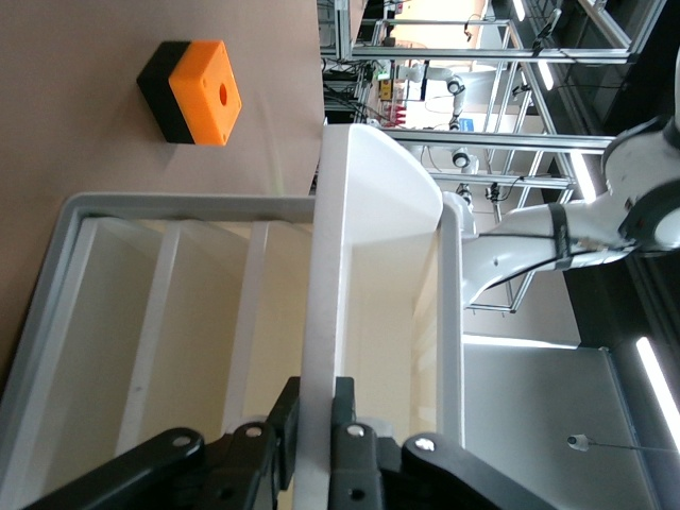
What depth would a depth sensor at the camera report for point column 391, row 170?
A: 9.7 centimeters
B: 34.3 centimeters
C: 22.6 centimeters
D: 14.8 centimeters
Answer: C
What depth would a depth sensor at the camera report for point column 233, row 379?
A: 25.7 centimeters
B: 17.8 centimeters
Answer: A
What depth would a depth sensor at the camera report for point column 250, row 343?
A: 49.1 centimeters
B: 26.5 centimeters
Answer: B
What depth would a depth sensor at the camera report for point column 435, row 456?
A: 10.5 centimeters
B: 14.7 centimeters
Answer: A
What depth would a depth sensor at the camera report for point column 116, row 231?
A: 31.7 centimeters
B: 96.2 centimeters
C: 55.3 centimeters
Answer: A
What depth would a depth sensor at the camera report for point column 602, row 252?
A: 57.1 centimeters
B: 31.9 centimeters
C: 102.0 centimeters
Answer: A
Depth to point column 138, row 163, please.
A: 39.3 centimeters
B: 74.9 centimeters
Answer: A
How far does point column 391, row 170 sit from point column 602, row 252?
A: 48.3 centimeters
B: 20.4 centimeters
C: 74.3 centimeters
D: 31.4 centimeters
Answer: A
